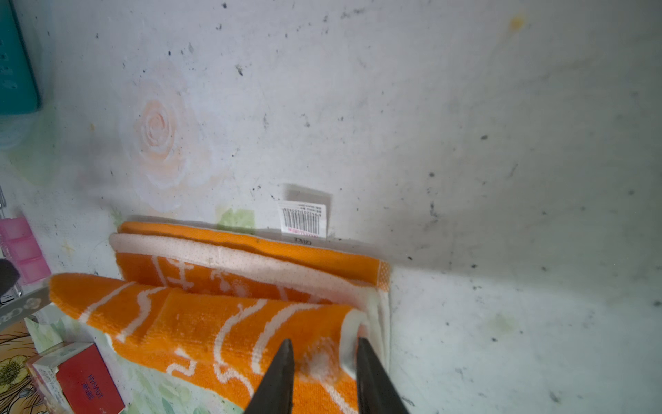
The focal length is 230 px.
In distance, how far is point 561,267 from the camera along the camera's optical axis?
9.3cm

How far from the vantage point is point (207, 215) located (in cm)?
17.0

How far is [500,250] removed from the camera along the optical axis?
101mm

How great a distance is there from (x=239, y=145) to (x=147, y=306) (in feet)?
0.398

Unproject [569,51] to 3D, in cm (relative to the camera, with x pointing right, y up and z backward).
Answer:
(8.3, 5.3, -7.9)

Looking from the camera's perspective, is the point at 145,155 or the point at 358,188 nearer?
the point at 358,188

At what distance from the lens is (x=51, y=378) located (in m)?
0.308

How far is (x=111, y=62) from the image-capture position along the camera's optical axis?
6.78 inches

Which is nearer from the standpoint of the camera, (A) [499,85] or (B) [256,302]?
(A) [499,85]

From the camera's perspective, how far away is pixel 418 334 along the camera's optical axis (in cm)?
12.6

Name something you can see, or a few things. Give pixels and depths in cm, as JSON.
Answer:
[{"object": "red-and-white bandage box", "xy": [86, 383], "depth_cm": 30.9}]

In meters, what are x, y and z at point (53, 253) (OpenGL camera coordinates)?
(-0.363, -0.042, -0.309)

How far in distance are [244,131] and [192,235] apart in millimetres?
89

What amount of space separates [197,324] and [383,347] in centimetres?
10.7

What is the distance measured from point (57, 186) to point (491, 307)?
16.10 inches

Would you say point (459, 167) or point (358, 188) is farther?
point (358, 188)

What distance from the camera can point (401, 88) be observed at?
10.1 cm

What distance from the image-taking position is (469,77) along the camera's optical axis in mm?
91
